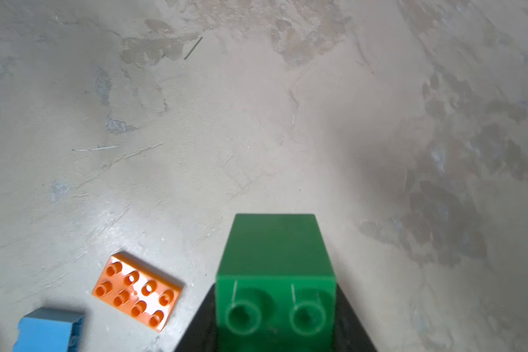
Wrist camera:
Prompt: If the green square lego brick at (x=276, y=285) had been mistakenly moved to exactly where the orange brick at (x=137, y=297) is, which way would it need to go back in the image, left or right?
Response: right

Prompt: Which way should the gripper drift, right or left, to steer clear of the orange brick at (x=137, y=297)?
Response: right

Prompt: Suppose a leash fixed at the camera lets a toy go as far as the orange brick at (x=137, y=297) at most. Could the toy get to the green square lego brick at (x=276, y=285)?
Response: yes

